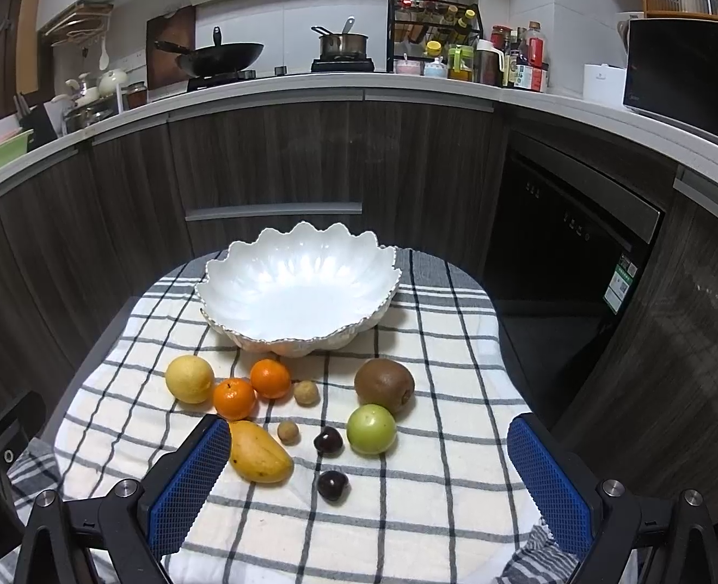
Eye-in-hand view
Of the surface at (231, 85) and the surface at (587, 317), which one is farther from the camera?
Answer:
surface at (231, 85)
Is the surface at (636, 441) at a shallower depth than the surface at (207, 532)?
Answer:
nope
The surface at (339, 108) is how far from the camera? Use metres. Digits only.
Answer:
0.811
